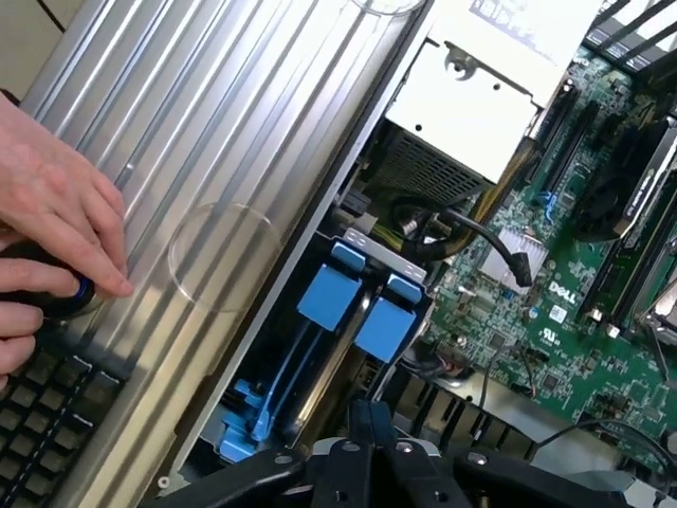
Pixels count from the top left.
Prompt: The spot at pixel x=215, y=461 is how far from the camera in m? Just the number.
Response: 0.195

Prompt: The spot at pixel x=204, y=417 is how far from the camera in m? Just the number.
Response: 0.179

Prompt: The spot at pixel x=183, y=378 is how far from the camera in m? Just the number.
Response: 0.350

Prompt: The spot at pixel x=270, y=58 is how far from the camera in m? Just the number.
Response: 0.359

